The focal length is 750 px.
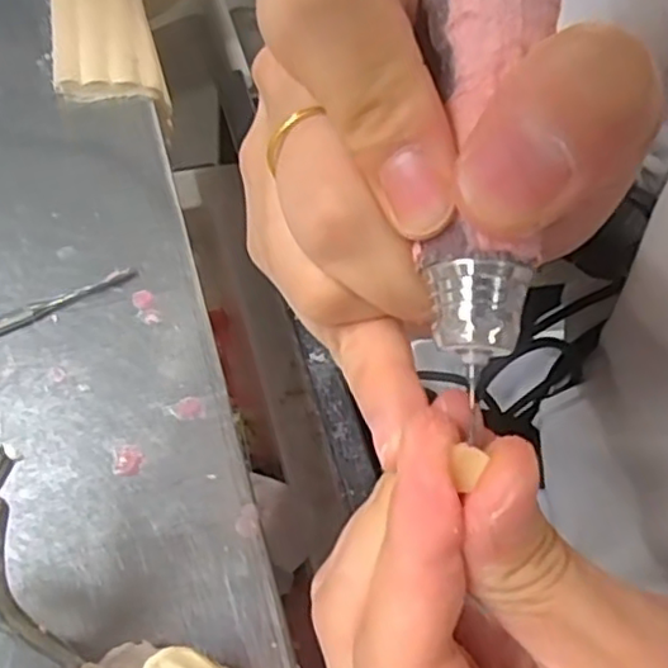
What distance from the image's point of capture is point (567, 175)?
12.0 centimetres

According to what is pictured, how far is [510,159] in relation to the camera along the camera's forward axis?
0.118 meters

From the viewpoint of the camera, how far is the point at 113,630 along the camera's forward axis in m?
0.203

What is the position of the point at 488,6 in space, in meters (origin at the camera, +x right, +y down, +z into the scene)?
(0.025, -0.055, 0.132)

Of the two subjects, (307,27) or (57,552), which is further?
(57,552)

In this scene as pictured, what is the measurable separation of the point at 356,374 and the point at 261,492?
218 millimetres

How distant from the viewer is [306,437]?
385 millimetres

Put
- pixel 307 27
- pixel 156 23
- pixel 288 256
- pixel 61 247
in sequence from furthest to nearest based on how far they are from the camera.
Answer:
pixel 156 23 > pixel 61 247 > pixel 288 256 > pixel 307 27

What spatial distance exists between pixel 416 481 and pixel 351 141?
5.7 cm

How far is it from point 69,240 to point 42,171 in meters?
0.034

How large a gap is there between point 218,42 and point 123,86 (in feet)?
3.963

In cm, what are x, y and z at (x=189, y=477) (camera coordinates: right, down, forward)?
(-4.6, 4.5, 22.8)

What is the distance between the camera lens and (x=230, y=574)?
0.216m

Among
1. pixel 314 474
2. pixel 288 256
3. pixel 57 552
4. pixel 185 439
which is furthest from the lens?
pixel 314 474

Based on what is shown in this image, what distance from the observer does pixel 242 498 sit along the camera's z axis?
0.746 ft

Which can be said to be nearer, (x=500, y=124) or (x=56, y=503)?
(x=500, y=124)

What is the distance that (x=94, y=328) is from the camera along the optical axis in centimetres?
24.9

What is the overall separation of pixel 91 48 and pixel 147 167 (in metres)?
0.062

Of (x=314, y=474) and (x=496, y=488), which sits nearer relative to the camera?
(x=496, y=488)

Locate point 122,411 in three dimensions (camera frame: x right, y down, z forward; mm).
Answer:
(-69, 25, 235)

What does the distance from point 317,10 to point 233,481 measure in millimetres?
151

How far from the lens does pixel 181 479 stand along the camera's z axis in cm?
22.7

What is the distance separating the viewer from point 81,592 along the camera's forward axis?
0.675 ft
